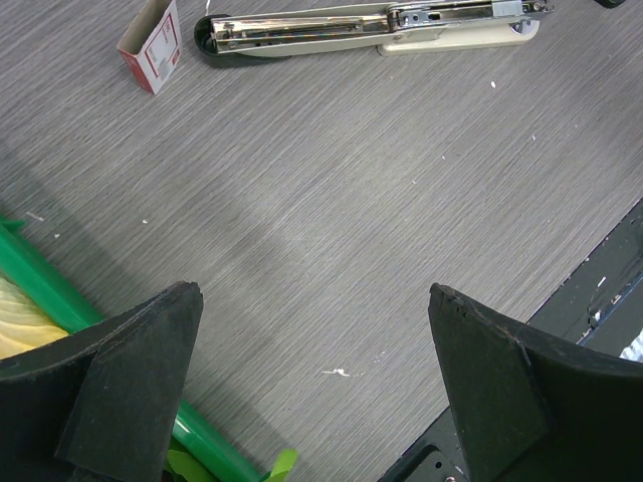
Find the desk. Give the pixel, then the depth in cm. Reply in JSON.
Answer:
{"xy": [332, 201], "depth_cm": 31.0}

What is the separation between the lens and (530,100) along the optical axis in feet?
1.153

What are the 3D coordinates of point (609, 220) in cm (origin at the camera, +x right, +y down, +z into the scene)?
(28.3, -2.3, 38.5)

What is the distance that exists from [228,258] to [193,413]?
110 millimetres

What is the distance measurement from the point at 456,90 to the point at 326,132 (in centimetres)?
12.2

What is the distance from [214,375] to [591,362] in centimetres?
26.8

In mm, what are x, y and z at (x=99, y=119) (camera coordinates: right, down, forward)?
(-150, -83, 264)

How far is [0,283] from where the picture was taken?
20.9 centimetres

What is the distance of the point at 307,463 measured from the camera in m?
0.320

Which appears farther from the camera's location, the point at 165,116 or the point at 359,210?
the point at 359,210

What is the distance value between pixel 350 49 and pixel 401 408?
29.9 centimetres

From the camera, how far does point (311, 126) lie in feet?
0.990

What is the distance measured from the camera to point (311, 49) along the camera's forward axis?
28.2 centimetres

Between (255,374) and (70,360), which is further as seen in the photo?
(255,374)

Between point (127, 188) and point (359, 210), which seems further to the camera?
point (359, 210)

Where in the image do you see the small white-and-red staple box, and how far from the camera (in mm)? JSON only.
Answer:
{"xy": [151, 45], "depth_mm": 216}

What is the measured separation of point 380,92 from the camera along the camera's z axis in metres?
0.314

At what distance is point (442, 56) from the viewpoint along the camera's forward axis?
326mm

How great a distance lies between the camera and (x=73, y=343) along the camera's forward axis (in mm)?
86
